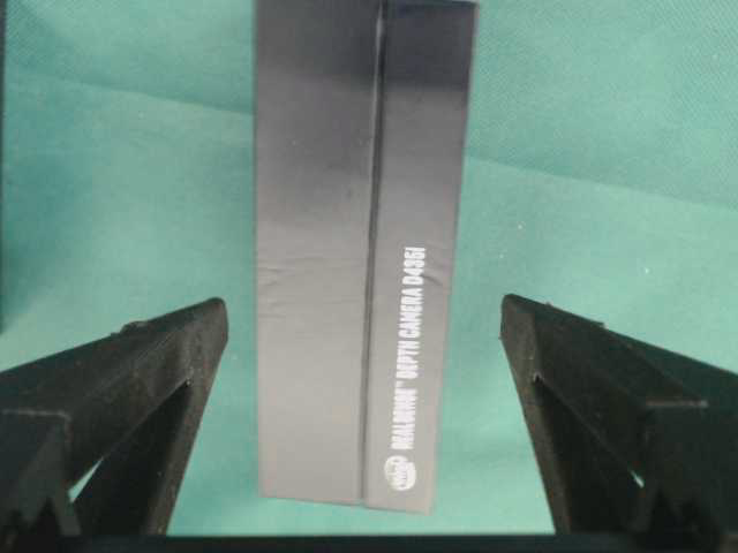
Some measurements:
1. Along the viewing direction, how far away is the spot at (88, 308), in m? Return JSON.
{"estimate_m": 0.308}
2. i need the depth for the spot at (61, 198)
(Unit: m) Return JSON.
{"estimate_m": 0.292}
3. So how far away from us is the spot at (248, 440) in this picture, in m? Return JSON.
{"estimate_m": 0.327}
